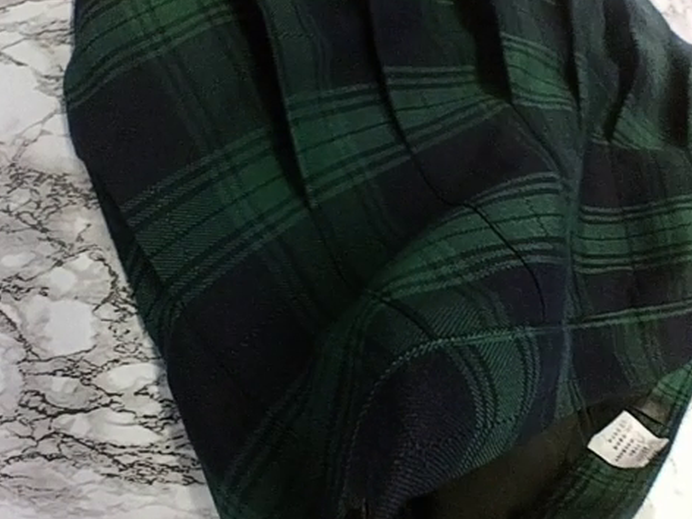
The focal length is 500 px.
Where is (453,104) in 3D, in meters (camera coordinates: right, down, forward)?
(0.047, -0.069, 0.210)

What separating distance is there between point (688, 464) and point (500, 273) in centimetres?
31.8

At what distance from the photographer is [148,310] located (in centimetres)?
17.7

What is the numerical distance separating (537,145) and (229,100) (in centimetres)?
13.5

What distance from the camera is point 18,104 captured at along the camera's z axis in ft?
0.554

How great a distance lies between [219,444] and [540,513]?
0.152 m

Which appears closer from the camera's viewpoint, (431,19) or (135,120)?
(135,120)

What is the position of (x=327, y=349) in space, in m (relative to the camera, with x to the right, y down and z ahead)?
(-0.006, 0.030, 0.166)

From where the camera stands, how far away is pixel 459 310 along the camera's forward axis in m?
0.153

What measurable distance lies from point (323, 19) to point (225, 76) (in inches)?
1.92

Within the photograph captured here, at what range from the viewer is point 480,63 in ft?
0.726

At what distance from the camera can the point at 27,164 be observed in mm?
168

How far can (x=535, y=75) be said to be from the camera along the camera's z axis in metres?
0.223

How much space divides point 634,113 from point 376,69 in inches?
6.64

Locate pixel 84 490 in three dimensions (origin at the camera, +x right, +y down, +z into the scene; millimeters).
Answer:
(-103, 88, 160)

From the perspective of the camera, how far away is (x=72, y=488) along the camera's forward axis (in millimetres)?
158

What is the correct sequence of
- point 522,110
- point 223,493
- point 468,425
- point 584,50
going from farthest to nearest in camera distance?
point 584,50 → point 522,110 → point 223,493 → point 468,425

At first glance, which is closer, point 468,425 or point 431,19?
point 468,425

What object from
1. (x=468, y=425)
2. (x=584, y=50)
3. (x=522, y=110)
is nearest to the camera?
(x=468, y=425)

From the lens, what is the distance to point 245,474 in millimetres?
164

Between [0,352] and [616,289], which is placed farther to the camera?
[616,289]

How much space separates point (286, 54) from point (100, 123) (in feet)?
0.252

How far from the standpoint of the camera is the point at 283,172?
18.6 centimetres
